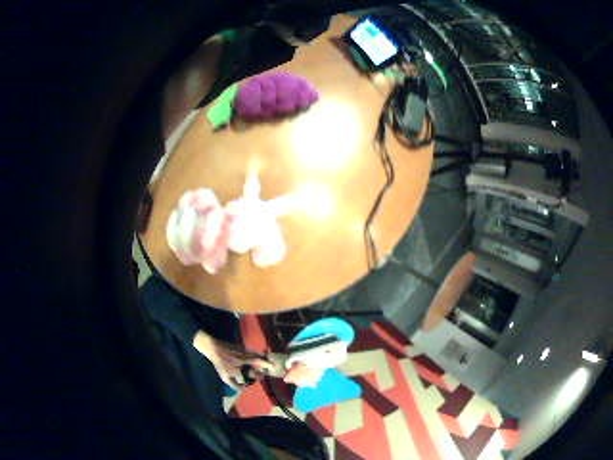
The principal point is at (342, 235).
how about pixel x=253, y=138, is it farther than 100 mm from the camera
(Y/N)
Y.
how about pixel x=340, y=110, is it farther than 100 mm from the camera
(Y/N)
Y.
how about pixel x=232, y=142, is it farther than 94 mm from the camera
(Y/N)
Y.
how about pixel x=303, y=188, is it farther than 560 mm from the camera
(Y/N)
N.
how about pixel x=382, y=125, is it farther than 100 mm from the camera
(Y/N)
Y.
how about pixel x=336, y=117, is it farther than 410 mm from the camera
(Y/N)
N.
